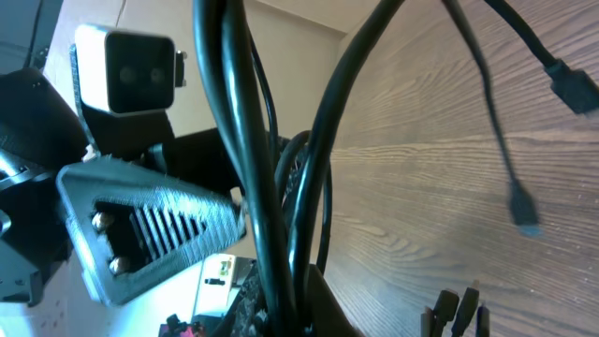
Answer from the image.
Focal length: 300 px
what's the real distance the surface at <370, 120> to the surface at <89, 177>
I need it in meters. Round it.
Just about 0.63 m.
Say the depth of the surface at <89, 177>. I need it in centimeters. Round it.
It's roughly 12 cm from the lens.
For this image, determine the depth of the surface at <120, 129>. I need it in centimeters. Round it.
It's roughly 17 cm from the lens.
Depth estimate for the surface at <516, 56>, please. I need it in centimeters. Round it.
About 36 cm.
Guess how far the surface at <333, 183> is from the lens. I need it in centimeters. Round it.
The camera is 83 cm from the surface at <333, 183>.
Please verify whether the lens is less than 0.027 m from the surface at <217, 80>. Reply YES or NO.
NO
